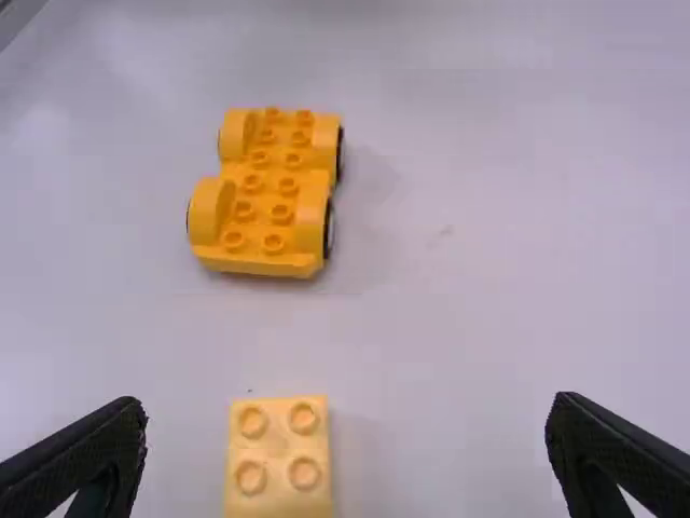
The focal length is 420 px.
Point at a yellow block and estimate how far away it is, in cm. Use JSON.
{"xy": [278, 455], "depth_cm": 12.9}
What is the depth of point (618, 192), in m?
0.221
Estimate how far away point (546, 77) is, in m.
0.277
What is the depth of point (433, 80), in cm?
27.4
